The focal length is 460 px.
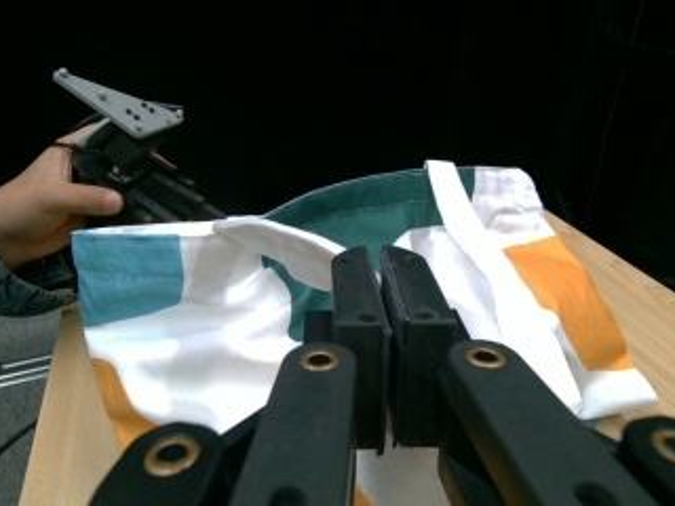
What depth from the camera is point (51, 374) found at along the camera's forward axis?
38.7cm

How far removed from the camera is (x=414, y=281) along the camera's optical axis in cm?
9.4

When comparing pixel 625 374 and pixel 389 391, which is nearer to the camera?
pixel 389 391

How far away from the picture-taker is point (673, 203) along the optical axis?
1403 millimetres

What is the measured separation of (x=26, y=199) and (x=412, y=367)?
1.191ft

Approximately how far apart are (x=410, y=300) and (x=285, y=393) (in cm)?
3.2

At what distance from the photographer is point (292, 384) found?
0.064 m

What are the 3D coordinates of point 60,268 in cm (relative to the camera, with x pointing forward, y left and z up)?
(39.7, 24.2, -1.4)

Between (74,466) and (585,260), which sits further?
(585,260)

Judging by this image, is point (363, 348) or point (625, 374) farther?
point (625, 374)

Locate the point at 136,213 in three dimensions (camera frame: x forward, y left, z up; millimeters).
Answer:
(363, 160, 31)

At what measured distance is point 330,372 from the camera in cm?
6.7

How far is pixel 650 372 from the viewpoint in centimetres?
38.6

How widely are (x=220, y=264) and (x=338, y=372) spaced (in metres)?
0.139

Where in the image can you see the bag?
(207,317)

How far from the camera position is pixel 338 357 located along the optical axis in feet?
0.231

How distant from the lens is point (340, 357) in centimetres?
7.0

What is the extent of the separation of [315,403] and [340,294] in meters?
0.032
